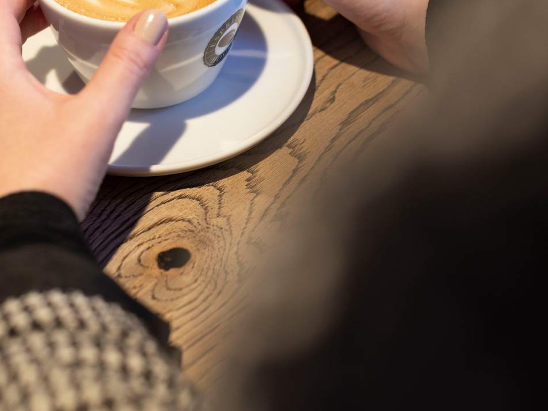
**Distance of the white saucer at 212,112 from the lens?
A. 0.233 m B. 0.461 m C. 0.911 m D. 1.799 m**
B.

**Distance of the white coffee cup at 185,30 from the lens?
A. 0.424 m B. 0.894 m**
A.

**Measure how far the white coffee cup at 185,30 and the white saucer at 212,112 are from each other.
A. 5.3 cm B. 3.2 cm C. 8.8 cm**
A.

